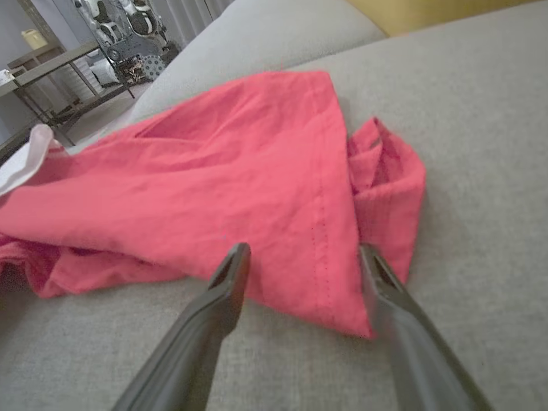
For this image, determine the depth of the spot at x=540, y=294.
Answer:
Estimated at 8.3cm.
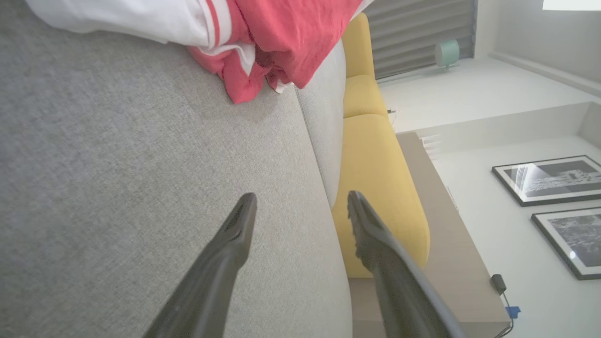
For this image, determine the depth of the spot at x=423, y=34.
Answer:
Estimated at 306.5cm.
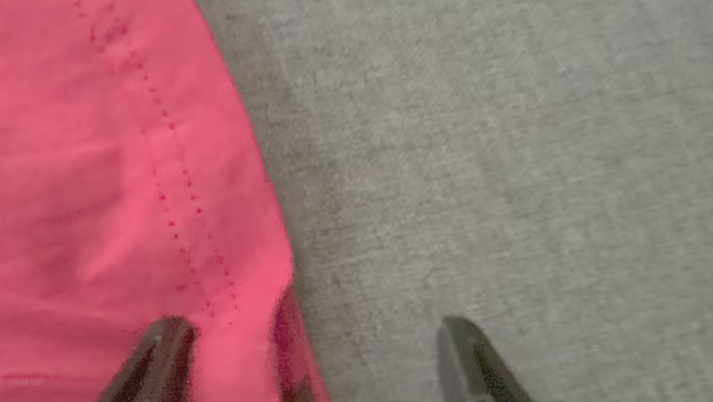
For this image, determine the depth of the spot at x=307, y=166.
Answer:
Estimated at 11.7cm.
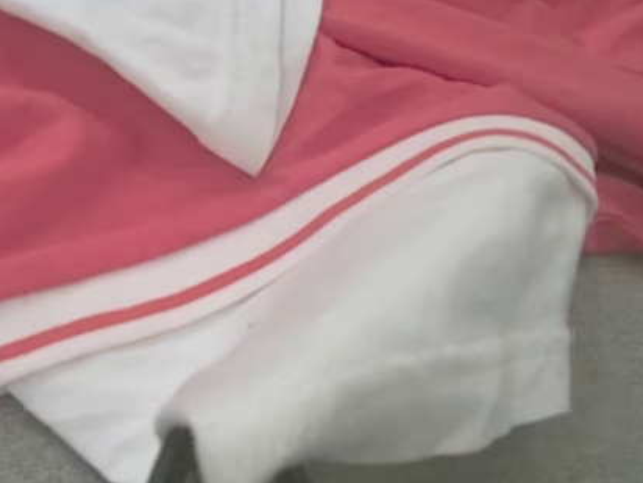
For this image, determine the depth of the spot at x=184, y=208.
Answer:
Estimated at 17.8cm.
